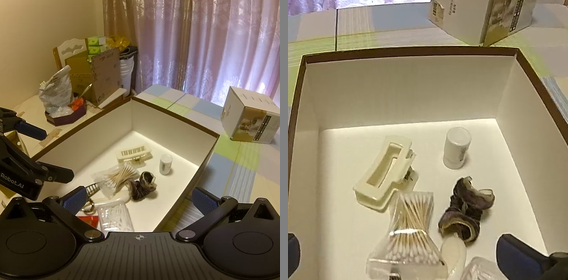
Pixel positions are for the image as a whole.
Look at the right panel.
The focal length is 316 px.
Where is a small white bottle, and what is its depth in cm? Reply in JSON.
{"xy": [457, 147], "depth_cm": 33.5}
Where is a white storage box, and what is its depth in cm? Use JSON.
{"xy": [510, 94], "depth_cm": 36.4}
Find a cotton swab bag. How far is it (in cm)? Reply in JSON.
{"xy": [409, 230], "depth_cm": 29.6}
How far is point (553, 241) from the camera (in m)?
0.291
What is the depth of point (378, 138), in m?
0.390
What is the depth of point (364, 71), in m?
0.334
